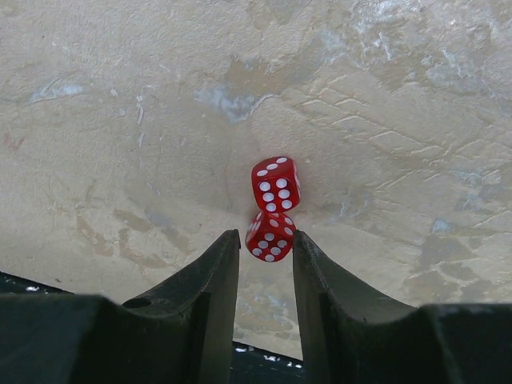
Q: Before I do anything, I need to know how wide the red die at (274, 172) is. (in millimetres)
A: 18 mm.
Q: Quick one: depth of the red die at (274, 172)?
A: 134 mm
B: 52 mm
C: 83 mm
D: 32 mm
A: A
